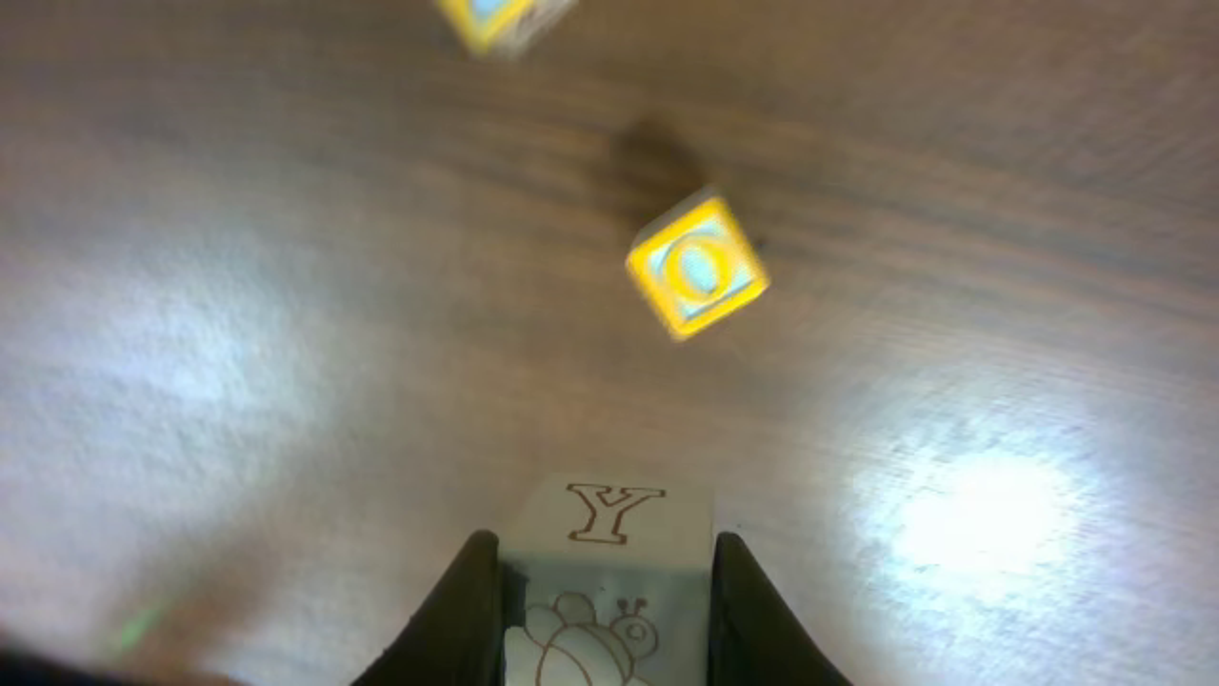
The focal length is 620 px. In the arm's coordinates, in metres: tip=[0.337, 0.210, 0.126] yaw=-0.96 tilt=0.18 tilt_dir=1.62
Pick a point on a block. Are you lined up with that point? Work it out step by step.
Block: at (606, 544)
Spot straight below the gripper: (602, 567)
Offset right in the picture ≈ 0.001 m
Offset up in the picture ≈ 0.010 m
Picture right, in the arm's axes = (cos(yaw), sin(yaw)) = (cos(-0.96), sin(-0.96)) = (0.574, -0.819)
Picture up, in the arm's axes = (-sin(yaw), cos(yaw)) = (0.819, 0.574)
Move = offset right × picture right + offset up × picture up = 0.001 × (0.574, -0.819) + 0.010 × (0.819, 0.574) = (0.009, 0.005) m
Target = tip + move = (0.337, 0.210) + (0.009, 0.005) = (0.346, 0.215) m
Distance to move = √(0.009² + 0.005²) = 0.010 m
Lined up (within 0.02 m)? 0.010 < 0.02, so yes
